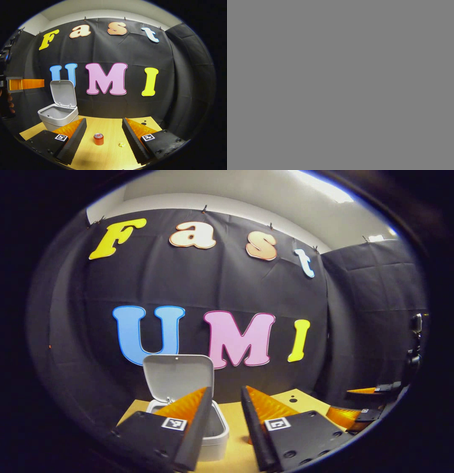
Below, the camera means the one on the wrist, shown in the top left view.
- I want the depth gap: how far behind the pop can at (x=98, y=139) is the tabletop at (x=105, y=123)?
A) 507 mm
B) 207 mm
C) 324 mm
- C
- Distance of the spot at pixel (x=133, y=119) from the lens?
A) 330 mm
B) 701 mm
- B
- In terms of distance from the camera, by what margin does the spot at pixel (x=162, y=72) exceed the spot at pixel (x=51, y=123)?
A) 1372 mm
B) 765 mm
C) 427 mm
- C
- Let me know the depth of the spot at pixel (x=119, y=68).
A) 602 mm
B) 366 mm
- A
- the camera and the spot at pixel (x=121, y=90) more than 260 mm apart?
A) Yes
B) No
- A
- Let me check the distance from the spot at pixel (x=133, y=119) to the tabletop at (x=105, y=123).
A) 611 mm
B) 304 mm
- B
